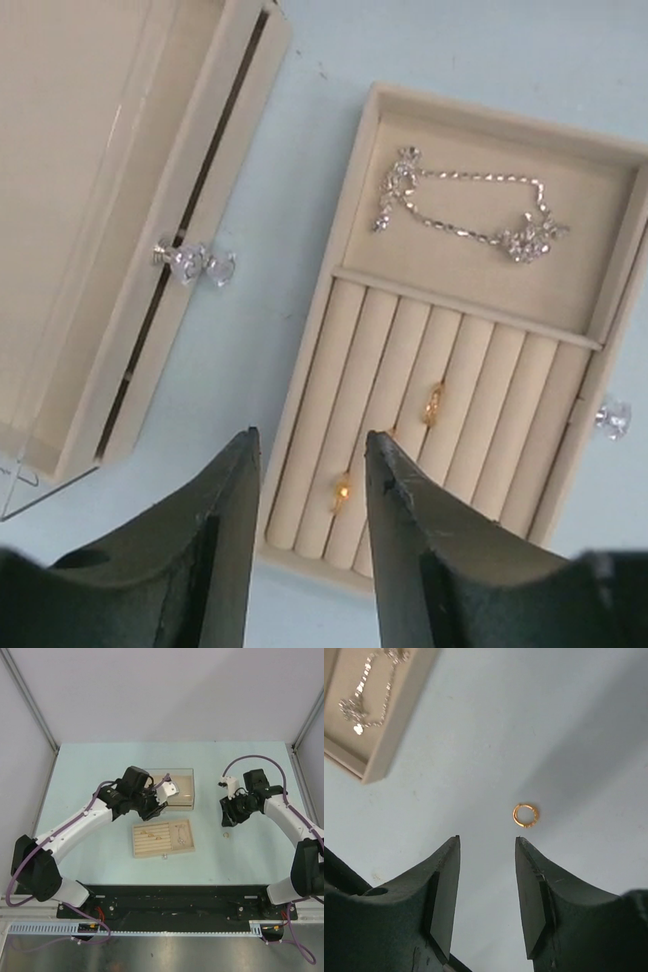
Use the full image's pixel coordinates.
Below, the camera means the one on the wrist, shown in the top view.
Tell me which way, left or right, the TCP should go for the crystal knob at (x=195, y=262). left
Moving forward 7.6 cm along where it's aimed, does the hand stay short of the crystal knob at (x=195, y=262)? yes
